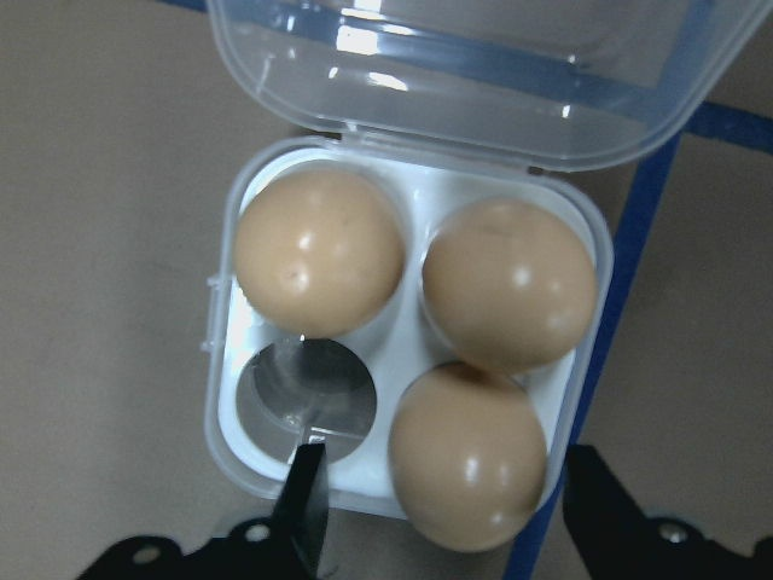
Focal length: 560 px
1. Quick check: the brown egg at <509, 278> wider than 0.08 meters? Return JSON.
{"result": false}
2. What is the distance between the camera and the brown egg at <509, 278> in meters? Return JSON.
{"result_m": 0.125}
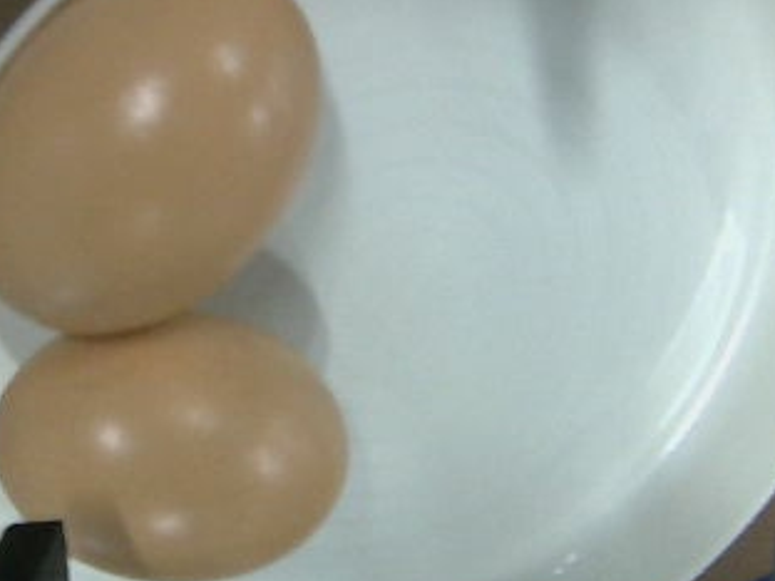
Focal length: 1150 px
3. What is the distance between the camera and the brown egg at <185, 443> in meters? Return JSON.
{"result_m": 0.164}
